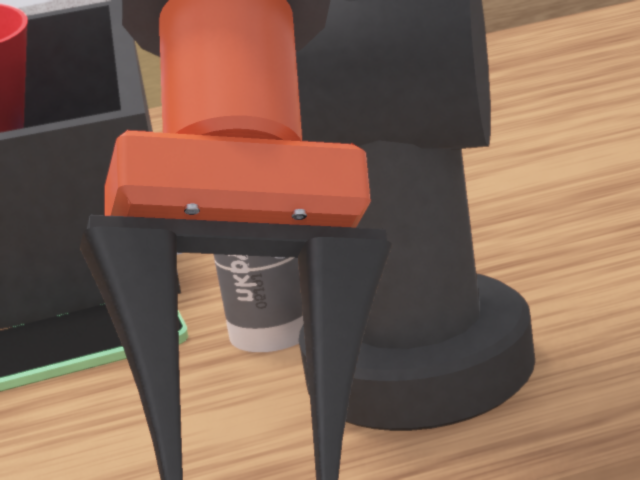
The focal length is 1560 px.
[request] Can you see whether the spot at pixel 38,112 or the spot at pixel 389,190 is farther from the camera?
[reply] spot at pixel 38,112
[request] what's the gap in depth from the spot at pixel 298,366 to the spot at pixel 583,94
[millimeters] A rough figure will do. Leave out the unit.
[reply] 343
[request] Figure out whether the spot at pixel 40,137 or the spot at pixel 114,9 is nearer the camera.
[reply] spot at pixel 40,137
